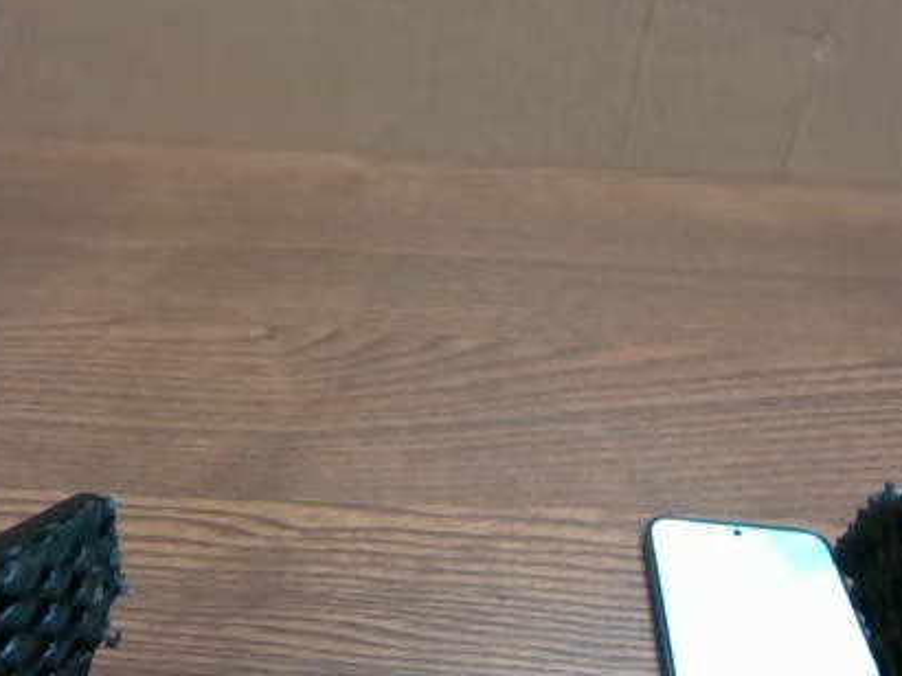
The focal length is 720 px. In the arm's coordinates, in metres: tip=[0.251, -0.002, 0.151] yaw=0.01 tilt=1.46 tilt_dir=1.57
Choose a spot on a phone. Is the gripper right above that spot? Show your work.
Phone: at (756, 613)
Going straight down, the gripper lands: below the picture
Offset right in the picture ≈ 0.124 m
Offset up in the picture ≈ 0.094 m
Picture right, in the arm's axes = (cos(yaw), sin(yaw)) = (cos(0.01), sin(0.01)) = (1.000, 0.010)
Picture up, in the arm's axes = (-sin(yaw), cos(yaw)) = (-0.010, 1.000)
Move = offset right × picture right + offset up × picture up = 0.124 × (1.000, 0.010) + 0.094 × (-0.010, 1.000) = (0.123, 0.095) m
New position = tip + move = (0.251, -0.002) + (0.123, 0.095) = (0.374, 0.093) m
Distance to move = √(0.123² + 0.095²) = 0.155 m
Lined up (within 0.02 m)? 0.155 ≥ 0.02, so no
